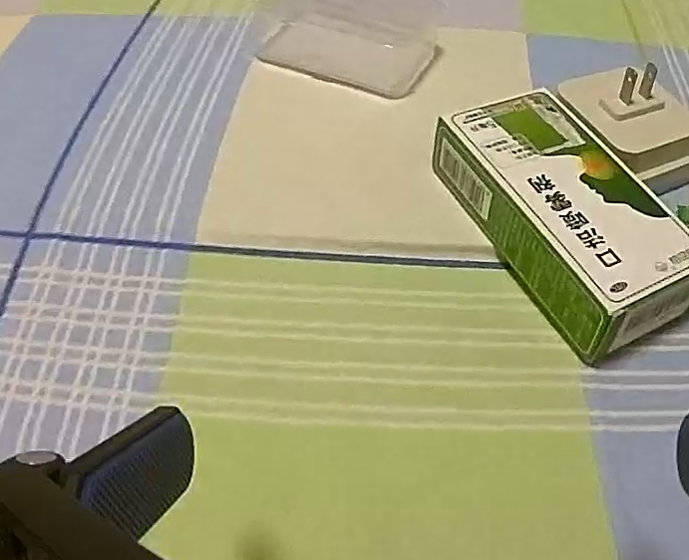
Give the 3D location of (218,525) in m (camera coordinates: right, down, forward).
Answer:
(-0.038, 0.072, 0.211)

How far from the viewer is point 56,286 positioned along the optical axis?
26.9 cm

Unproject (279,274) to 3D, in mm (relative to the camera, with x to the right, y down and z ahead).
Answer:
(-24, -2, 275)

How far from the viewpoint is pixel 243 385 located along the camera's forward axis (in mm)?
244

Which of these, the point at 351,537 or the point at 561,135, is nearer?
the point at 351,537

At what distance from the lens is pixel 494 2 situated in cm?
40.9

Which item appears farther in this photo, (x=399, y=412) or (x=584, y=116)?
(x=584, y=116)

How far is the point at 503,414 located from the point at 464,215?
0.09 meters

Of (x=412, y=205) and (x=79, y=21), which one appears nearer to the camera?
(x=412, y=205)

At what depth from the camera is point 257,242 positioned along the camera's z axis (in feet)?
0.94

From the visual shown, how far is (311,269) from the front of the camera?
0.28 metres

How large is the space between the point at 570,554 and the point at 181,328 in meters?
0.15

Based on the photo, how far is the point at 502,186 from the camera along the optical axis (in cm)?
26.5

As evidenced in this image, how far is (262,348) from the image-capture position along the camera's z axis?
254 millimetres

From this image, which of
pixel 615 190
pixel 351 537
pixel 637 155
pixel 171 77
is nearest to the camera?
pixel 351 537

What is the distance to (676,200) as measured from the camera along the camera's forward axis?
30.4 cm

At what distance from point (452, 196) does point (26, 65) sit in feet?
0.77

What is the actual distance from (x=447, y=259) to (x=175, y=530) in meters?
0.14

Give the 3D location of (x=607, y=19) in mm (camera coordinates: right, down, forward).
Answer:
(155, -155, 406)

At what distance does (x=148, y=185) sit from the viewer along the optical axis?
0.30 m

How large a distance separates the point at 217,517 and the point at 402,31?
266mm

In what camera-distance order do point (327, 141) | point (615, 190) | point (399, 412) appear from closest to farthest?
point (399, 412) < point (615, 190) < point (327, 141)

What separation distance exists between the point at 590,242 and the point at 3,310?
0.21 m
